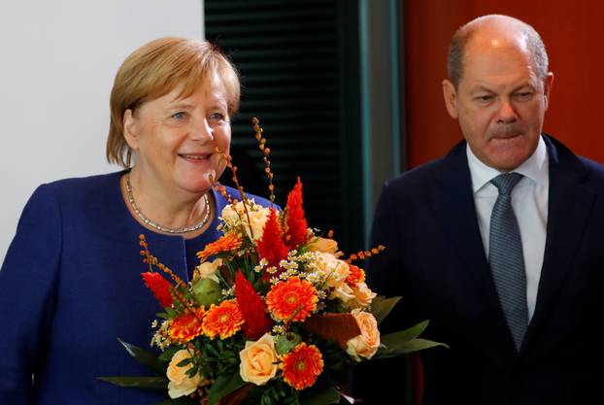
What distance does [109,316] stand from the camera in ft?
13.8

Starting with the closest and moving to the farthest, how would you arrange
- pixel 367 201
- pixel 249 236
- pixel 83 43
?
pixel 249 236 < pixel 83 43 < pixel 367 201

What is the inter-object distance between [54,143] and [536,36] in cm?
133

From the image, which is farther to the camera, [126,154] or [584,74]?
[584,74]

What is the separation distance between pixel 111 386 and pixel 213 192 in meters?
0.67

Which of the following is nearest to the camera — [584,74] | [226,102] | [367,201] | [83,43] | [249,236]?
[249,236]

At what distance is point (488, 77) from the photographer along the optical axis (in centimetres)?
468

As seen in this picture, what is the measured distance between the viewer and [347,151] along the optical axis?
797 centimetres

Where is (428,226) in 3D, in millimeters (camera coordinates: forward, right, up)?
(4910, 324, -62)

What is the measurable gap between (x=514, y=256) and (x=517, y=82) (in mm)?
426

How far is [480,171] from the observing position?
15.9 ft

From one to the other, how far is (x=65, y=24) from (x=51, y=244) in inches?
43.7

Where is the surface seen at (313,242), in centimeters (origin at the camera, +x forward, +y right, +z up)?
(372, 2, -8)

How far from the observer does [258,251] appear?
356 centimetres

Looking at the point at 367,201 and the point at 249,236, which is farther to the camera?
the point at 367,201

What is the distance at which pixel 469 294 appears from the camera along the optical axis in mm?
4701

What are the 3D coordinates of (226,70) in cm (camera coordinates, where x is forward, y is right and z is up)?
(435, -17, 30)

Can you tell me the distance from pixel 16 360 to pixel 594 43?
3.08 metres

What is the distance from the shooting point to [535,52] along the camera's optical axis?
4723mm

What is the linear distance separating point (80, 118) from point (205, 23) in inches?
120

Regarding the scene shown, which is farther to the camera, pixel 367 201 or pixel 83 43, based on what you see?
pixel 367 201

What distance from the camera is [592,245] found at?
4.64m

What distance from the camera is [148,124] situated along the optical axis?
426 cm
